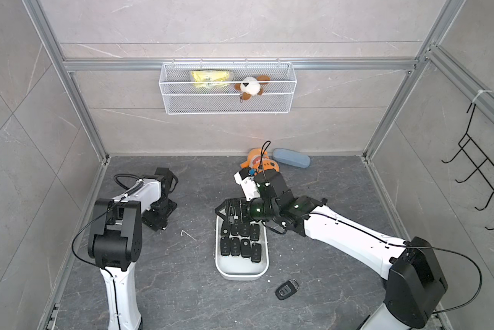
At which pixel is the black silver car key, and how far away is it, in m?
(284, 290), 0.846 m
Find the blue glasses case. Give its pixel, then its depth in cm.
(291, 157), 117.9 cm
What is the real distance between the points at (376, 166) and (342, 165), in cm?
18.6
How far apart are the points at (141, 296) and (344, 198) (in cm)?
81.0
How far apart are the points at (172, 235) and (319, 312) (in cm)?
53.0
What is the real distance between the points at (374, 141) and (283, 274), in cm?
71.8
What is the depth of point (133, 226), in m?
0.564
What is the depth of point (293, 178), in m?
1.152
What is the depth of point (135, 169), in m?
1.189
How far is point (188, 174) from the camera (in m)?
1.173
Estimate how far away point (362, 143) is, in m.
1.236
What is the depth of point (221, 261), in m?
0.917
